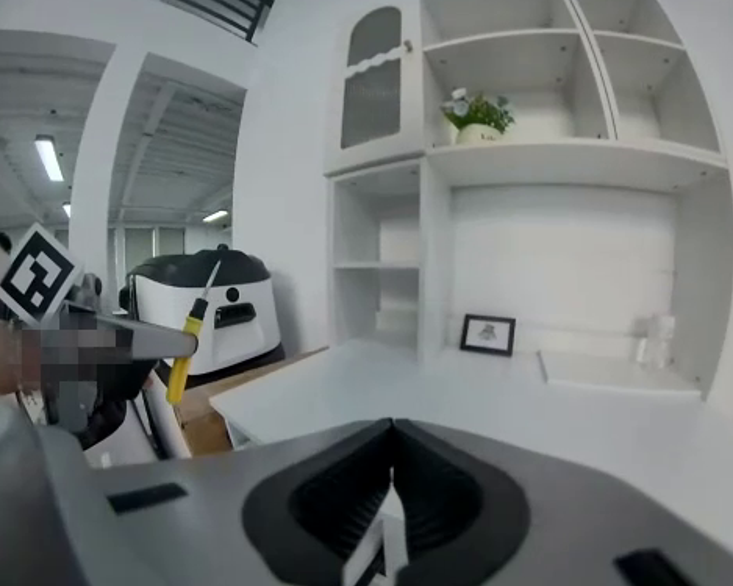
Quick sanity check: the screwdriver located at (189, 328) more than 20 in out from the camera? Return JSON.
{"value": false}

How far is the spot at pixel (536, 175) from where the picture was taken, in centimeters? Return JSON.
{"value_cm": 48}

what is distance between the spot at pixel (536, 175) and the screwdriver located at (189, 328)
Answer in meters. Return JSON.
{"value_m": 0.76}

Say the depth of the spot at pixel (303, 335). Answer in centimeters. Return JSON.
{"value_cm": 114}

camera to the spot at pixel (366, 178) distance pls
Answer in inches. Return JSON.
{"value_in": 24}

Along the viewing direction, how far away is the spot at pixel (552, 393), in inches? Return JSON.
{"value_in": 14}

